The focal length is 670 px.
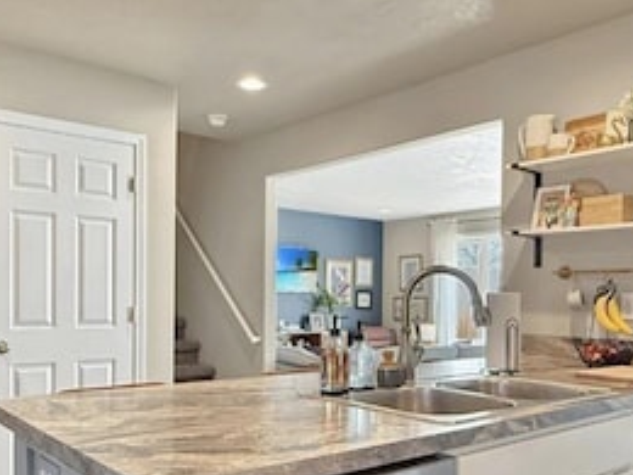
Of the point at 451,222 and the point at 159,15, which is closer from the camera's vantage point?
the point at 159,15

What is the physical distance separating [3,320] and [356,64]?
2.28m

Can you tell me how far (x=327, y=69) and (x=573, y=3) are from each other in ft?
4.50

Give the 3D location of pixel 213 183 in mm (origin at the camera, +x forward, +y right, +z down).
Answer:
(5935, -914, -446)

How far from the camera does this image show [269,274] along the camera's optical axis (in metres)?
5.22

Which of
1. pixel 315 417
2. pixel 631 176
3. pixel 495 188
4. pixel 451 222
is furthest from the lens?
pixel 451 222

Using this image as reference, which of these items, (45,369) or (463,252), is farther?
(463,252)

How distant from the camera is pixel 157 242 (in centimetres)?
394

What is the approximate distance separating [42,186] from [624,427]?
9.66 ft

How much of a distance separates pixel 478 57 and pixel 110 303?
2.39m

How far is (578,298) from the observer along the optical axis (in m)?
3.05

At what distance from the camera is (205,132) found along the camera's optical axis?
17.6 feet

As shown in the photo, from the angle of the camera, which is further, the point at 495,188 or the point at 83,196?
the point at 495,188

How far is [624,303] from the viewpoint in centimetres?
292

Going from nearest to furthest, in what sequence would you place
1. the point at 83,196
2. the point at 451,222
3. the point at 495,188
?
1. the point at 83,196
2. the point at 495,188
3. the point at 451,222

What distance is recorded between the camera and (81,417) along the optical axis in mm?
1553

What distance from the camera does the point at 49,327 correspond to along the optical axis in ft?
11.4

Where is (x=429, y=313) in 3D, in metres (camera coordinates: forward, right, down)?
(9.92, 1.69, 1.17)

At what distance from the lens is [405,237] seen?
34.5 ft

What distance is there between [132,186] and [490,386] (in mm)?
2406

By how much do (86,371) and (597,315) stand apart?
261cm

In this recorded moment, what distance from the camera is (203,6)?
2970 millimetres

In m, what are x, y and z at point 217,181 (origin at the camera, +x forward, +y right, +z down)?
(5.88, -0.86, -0.46)
